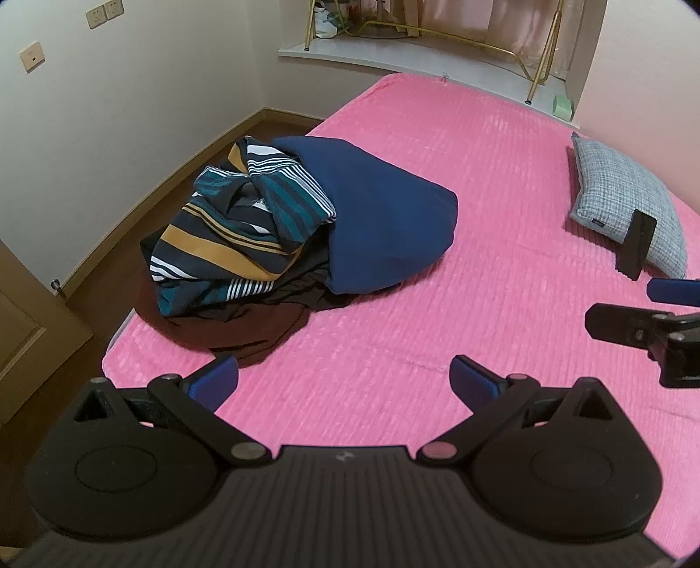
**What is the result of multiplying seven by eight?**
Seven multiplied by eight is fifty-six.

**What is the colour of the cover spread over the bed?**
The cover on the bed is pink.

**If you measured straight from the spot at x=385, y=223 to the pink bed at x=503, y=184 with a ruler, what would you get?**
They're about 16.9in apart.

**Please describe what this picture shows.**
A black gripper is positioned over a bed with a pink cover, on which lie a heap of dark and striped fabrics and a checked cushion, with a window ledge beyond.

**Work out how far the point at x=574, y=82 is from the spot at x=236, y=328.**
Best guess: 65.1in.

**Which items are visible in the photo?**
Bed, heap of fabrics, checked cushion, window ledge, curtain, door, wall sockets or switches, gripper

